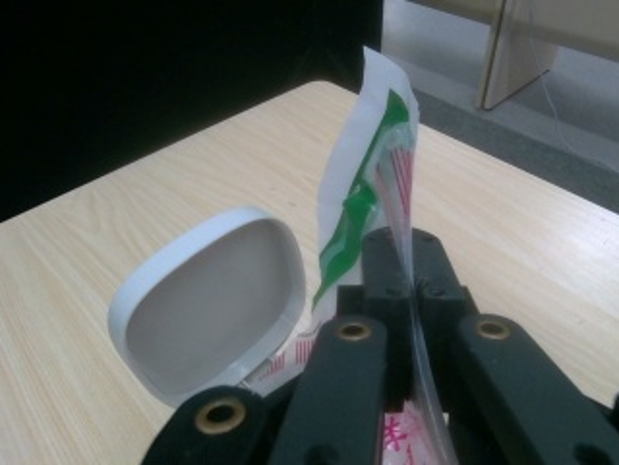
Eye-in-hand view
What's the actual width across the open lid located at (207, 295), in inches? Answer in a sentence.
The open lid located at (207, 295) is roughly 2.9 inches across.
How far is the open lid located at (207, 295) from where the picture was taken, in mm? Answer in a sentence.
From the lens, the open lid located at (207, 295) is about 155 millimeters away.
